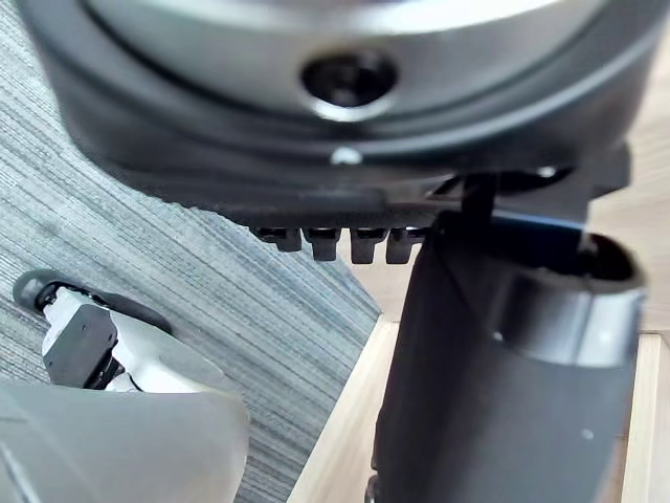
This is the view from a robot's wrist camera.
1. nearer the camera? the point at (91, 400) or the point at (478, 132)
The point at (478, 132).
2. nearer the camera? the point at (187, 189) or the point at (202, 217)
The point at (187, 189).
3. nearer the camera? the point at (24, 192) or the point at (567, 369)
The point at (567, 369).
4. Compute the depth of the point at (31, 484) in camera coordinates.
3.1 inches.
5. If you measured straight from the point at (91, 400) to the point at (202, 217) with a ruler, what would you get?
18.4 inches.
